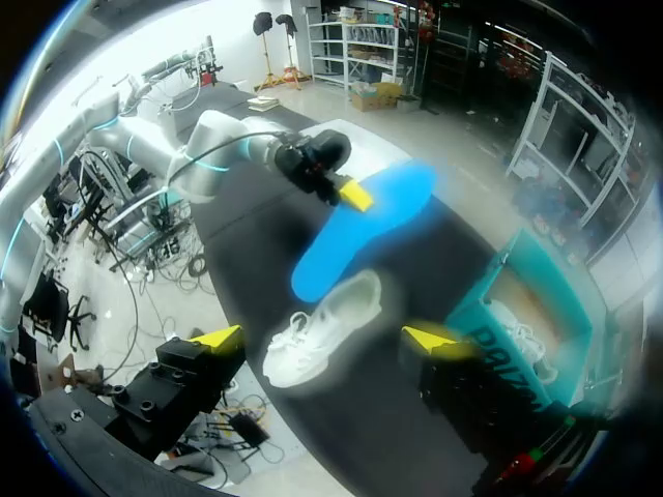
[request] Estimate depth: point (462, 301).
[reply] 42.6 centimeters.
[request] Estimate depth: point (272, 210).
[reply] 64.0 centimeters.
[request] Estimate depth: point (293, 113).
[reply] 106.0 centimeters.
